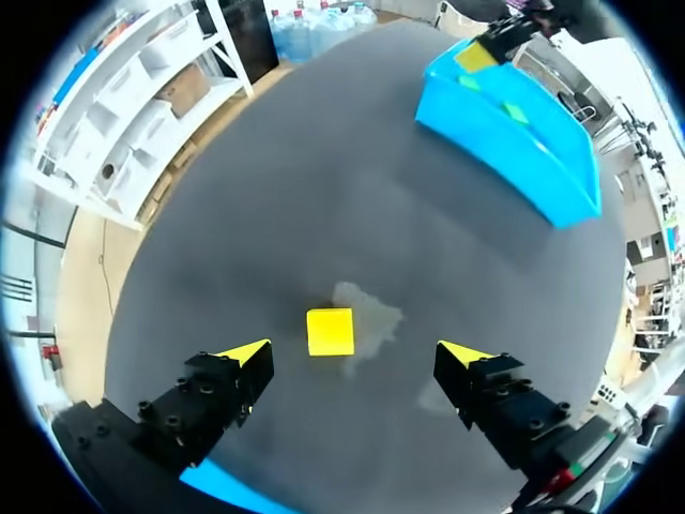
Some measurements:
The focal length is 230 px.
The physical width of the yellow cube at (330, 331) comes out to 2.9 centimeters.
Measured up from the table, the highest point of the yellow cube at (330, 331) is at 3.0 centimeters.
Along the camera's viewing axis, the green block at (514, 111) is 17.9 centimeters out.
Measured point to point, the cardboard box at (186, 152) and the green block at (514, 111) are 144.9 centimeters apart.
